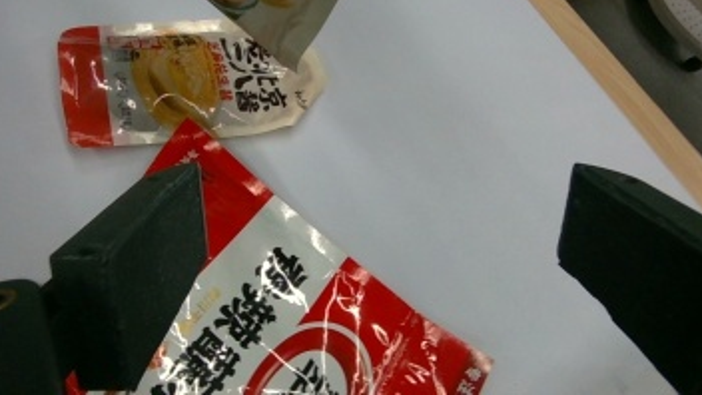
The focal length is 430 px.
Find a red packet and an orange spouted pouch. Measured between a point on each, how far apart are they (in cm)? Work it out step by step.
Red packet: pixel (294, 326), depth ≈ 23.4 cm
Orange spouted pouch: pixel (150, 74), depth ≈ 25.5 cm
Offset across the image ≈ 16.5 cm
Depth offset = 25.5 − 23.4 = 2.1 cm
Distance = √(offset across the image² + depth offset²) = √(16.5² + 2.1²) = 16.6 cm
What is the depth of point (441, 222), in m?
0.29
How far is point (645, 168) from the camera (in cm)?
37.5
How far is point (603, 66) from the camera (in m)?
0.46
